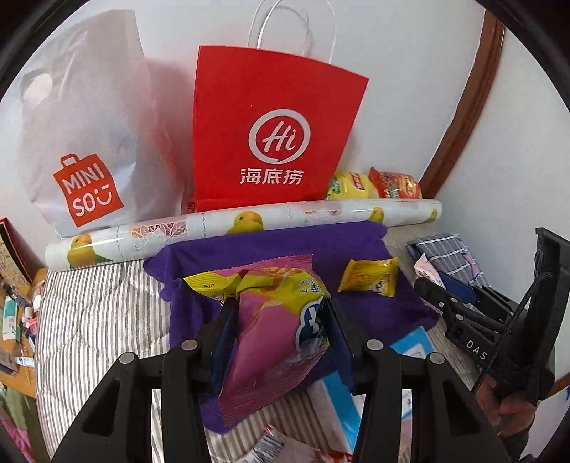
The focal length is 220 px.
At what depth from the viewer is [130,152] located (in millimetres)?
186

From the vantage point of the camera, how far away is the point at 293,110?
23.9 centimetres

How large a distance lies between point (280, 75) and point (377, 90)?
0.926 ft

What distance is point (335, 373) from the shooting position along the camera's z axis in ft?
0.575

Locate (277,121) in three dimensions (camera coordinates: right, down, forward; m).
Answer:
(-0.005, -0.161, 0.246)

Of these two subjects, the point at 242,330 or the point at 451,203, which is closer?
the point at 242,330

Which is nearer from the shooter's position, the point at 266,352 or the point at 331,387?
the point at 266,352

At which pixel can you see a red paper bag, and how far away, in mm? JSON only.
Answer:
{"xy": [274, 132], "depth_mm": 257}

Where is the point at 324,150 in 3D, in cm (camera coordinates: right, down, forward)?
(6.4, -14.6, 30.3)

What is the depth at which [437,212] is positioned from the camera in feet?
1.590

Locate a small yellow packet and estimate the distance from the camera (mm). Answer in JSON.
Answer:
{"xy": [369, 278], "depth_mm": 290}

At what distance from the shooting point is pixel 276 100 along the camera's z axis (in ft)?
0.727

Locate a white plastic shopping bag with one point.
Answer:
[89,142]

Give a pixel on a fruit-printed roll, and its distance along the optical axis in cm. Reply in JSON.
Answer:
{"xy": [249, 224], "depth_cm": 29.5}

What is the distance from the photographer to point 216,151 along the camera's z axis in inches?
10.09

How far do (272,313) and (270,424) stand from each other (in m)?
0.178

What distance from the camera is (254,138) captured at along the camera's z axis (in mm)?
257

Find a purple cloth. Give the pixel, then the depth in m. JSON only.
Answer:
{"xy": [356, 246], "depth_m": 0.359}

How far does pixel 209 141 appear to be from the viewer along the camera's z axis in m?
0.241

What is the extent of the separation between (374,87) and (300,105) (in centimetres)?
24.7

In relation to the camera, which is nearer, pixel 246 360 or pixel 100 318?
pixel 246 360

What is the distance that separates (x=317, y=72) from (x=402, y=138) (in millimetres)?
390
